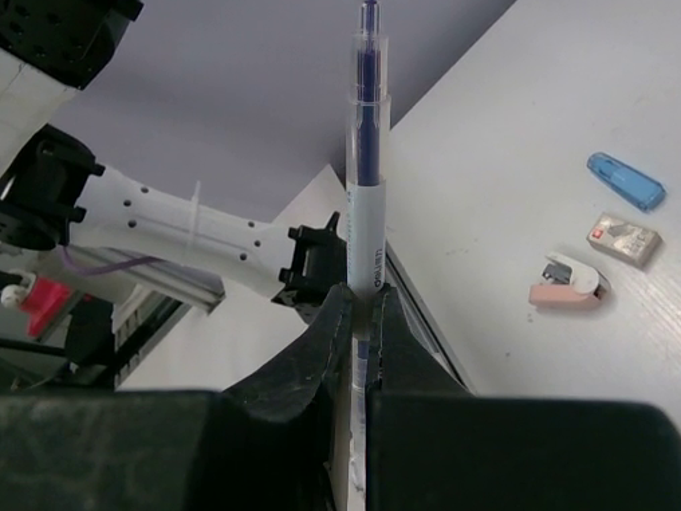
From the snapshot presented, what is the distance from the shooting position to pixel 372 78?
11.1 cm

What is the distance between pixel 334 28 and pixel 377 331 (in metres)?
0.684

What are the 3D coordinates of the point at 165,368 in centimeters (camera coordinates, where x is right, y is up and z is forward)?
(-29.3, -18.9, 92.3)

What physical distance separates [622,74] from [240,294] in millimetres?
619

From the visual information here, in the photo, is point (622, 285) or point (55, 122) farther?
point (55, 122)

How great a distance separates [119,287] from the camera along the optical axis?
1.111m

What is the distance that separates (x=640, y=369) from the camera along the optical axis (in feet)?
1.315

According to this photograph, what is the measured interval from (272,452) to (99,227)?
462 millimetres

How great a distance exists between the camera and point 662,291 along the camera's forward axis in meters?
0.411

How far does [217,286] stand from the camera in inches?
34.87

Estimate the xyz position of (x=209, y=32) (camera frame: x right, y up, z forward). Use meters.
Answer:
(-0.166, 0.284, 0.672)

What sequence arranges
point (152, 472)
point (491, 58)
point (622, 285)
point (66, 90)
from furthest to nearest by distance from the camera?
point (491, 58) > point (622, 285) > point (66, 90) > point (152, 472)

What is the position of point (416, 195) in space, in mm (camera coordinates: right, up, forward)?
(98, 78, 673)

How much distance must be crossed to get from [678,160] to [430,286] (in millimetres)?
278

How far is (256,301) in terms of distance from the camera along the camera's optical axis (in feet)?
2.664

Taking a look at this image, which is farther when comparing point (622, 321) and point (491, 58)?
point (491, 58)

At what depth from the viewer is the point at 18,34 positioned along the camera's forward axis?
0.885 feet

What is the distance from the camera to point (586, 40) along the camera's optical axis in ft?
1.896

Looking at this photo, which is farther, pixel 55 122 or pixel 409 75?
pixel 409 75

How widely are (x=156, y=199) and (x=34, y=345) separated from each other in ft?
4.989

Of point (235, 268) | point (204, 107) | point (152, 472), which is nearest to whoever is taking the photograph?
point (152, 472)

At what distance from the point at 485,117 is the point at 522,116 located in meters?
0.053

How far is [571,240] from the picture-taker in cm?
48.9
